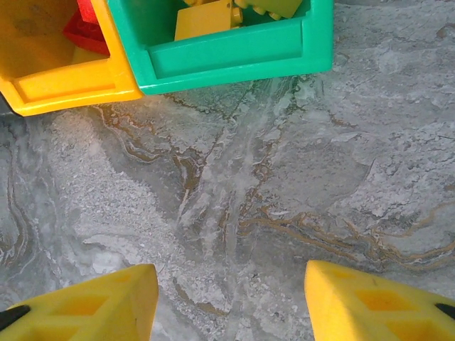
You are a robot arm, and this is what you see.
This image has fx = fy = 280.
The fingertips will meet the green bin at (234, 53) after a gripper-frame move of 0 cm to the right, 7 cm up and 10 cm forward.
